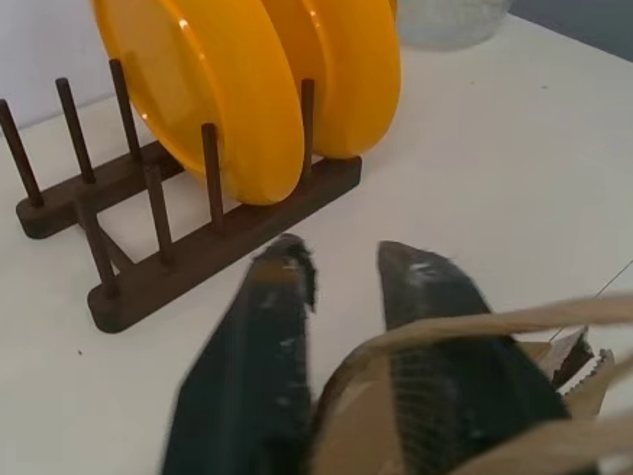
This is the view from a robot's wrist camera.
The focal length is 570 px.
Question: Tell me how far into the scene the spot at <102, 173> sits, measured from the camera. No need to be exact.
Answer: Approx. 38 cm

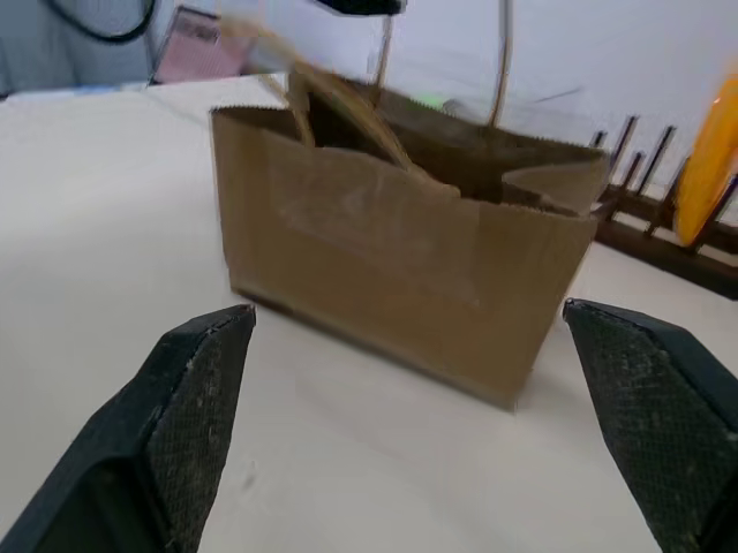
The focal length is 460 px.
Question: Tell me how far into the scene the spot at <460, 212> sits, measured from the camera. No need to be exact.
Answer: Approx. 21 cm

